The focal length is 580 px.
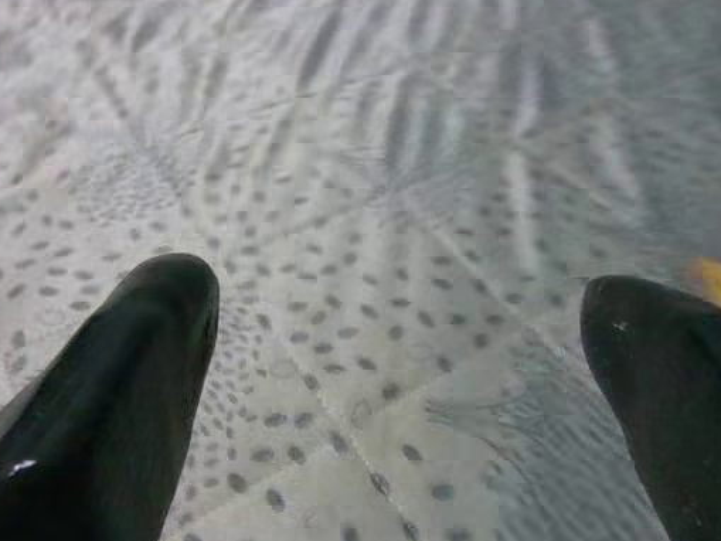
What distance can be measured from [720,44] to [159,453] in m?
0.550

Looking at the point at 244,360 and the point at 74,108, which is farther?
the point at 74,108

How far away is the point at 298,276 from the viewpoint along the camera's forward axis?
0.909 ft

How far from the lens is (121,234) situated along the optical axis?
28.9 cm

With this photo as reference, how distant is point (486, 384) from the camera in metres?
0.245

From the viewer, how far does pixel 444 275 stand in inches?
11.13

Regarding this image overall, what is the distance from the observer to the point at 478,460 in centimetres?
22.4

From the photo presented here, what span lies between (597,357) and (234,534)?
156 millimetres

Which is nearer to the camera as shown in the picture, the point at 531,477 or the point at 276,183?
the point at 531,477

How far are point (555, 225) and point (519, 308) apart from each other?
6.4 centimetres

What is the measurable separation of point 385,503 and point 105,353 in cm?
16.7

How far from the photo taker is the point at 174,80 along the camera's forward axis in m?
0.379

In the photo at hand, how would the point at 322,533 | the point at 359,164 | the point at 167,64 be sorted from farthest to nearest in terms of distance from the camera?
1. the point at 167,64
2. the point at 359,164
3. the point at 322,533

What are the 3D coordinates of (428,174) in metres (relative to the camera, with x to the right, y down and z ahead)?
(0.039, -0.055, 0.330)

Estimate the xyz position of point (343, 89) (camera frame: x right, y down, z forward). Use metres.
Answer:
(-0.011, -0.121, 0.380)

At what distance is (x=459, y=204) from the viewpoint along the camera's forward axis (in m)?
0.316

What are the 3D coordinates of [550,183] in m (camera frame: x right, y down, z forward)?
(0.111, -0.051, 0.332)

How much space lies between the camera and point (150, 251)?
28.2 cm

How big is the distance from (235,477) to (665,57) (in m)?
0.441

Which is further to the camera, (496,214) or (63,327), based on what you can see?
(496,214)

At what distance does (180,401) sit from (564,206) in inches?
11.07

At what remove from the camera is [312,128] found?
0.352 m

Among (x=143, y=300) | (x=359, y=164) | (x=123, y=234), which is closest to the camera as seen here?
(x=143, y=300)
